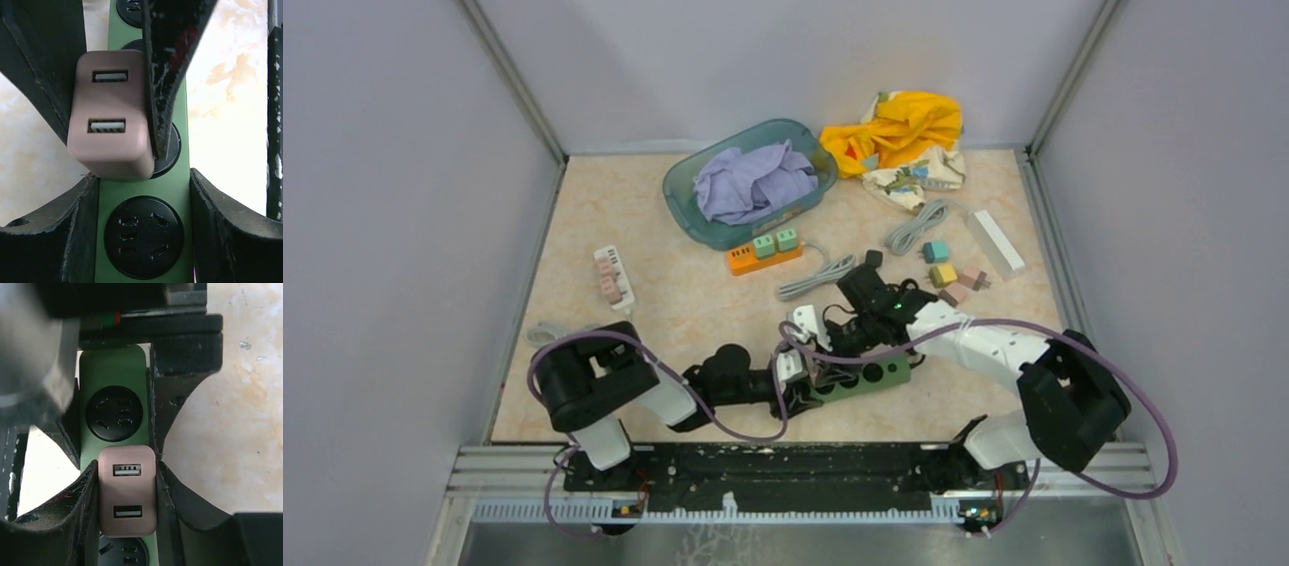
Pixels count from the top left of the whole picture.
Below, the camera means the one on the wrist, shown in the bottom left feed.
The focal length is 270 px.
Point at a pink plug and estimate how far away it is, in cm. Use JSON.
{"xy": [128, 489], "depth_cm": 11.7}
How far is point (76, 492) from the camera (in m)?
0.10
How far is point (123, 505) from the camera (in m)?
0.12
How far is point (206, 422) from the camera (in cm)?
20.9
